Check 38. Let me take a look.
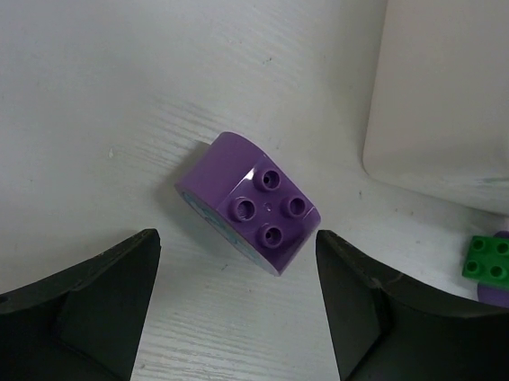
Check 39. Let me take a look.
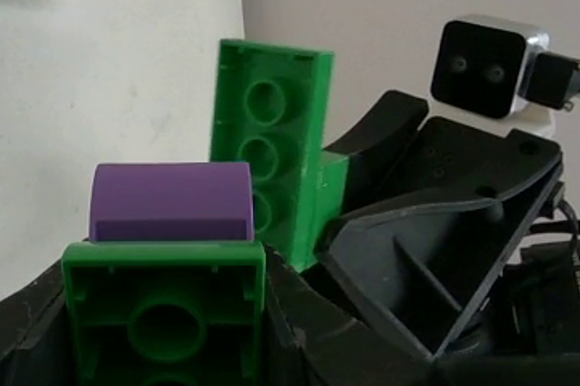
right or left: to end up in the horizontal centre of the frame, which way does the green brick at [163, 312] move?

right

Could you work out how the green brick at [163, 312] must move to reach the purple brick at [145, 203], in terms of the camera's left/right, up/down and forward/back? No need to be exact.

left: 4 mm; up: 20 mm; forward: 4 mm

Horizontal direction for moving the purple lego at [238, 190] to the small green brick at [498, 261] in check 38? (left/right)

right

